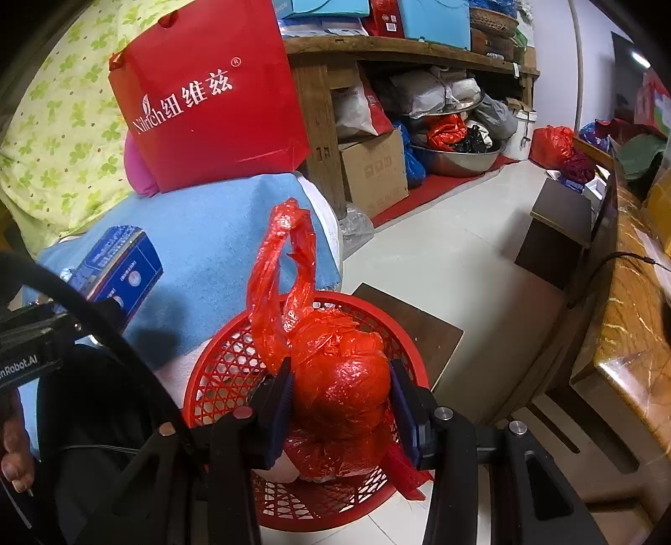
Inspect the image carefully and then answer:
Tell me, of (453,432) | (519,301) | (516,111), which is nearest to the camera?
(453,432)

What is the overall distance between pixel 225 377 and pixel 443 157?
1.174 metres

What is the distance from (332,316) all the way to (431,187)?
3.637 ft

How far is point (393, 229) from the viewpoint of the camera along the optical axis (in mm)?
892

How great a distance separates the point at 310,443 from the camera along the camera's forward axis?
10.0cm

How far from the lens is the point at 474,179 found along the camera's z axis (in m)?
1.046

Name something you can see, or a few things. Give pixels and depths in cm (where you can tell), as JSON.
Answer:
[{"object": "knotted red plastic bag", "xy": [339, 377], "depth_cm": 9.5}, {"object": "metal basin", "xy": [456, 159], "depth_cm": 96.4}, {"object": "red mesh basket", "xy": [226, 377]}, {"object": "wooden counter", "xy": [629, 318]}, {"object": "dark low stool", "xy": [557, 226]}]

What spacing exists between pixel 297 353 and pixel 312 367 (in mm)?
10

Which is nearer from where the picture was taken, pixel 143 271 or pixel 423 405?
pixel 423 405

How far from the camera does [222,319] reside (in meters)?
0.276

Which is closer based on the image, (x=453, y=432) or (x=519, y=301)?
(x=453, y=432)

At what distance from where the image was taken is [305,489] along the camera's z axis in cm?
22.3

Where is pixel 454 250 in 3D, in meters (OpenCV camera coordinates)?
(0.380, -0.153, 0.782)

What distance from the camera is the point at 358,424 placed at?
0.095 m

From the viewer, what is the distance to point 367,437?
10.0 cm

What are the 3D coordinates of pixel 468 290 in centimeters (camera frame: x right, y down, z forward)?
(36.8, -1.7, 67.3)

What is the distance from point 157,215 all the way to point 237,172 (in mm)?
176

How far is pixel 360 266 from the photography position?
0.808m
